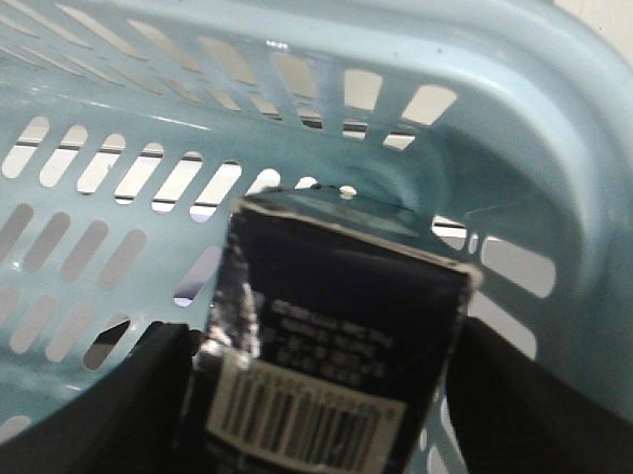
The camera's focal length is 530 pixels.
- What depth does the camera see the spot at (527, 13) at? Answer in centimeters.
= 8.5
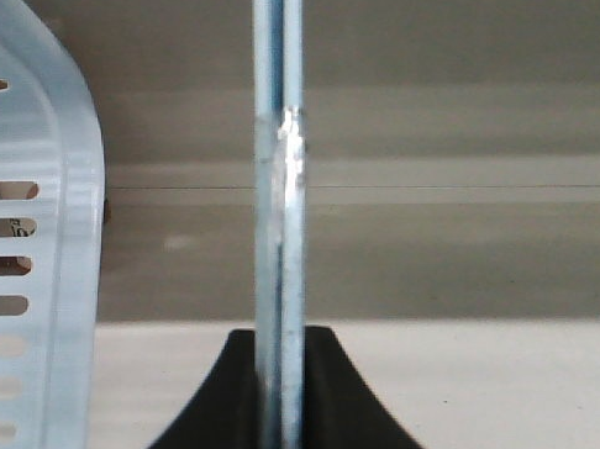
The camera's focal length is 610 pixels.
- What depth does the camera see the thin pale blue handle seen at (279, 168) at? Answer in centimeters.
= 10.0
